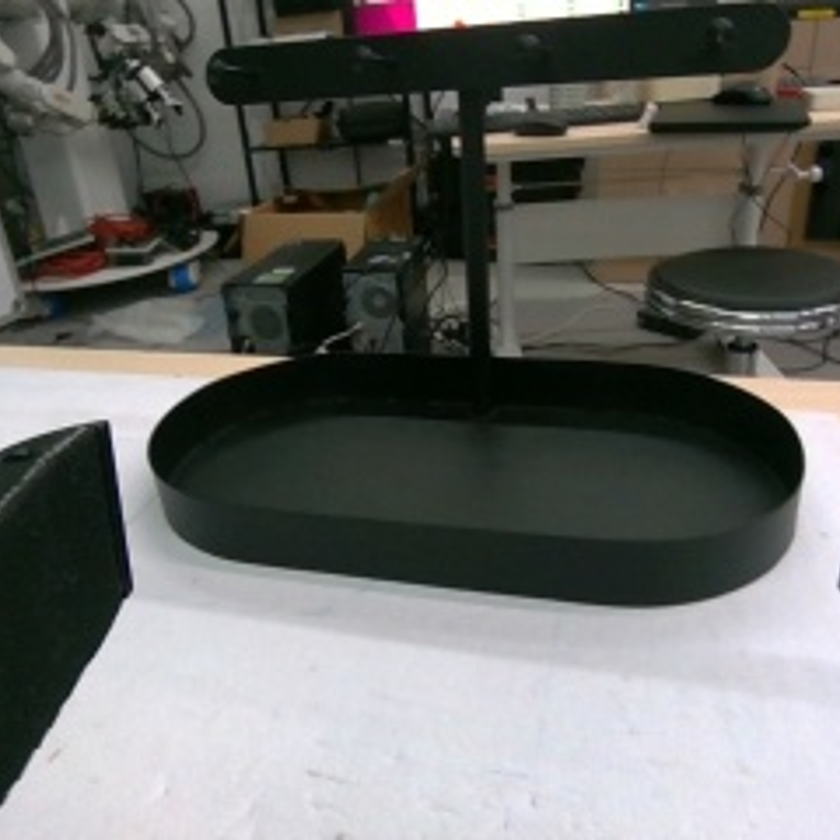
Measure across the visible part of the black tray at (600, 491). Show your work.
Physical size ~ 29.9 cm
Edges: (152, 448), (794, 497)
Size in pixels = sqrt((794 - 152)**2 + (497 - 448)**2) = 644 px
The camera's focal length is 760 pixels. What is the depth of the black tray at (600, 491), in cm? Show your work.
Distance = focal length * physical size / size in pixels = 760 * 29.9 / 644 = 35.3 cm
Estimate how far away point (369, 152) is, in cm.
322.8
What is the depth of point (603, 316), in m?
2.320
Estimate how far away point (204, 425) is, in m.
0.420
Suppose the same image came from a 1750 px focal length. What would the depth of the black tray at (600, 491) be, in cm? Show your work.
Distance = focal length * physical size / size in pixels = 1750 * 29.9 / 644 = 81.2 cm
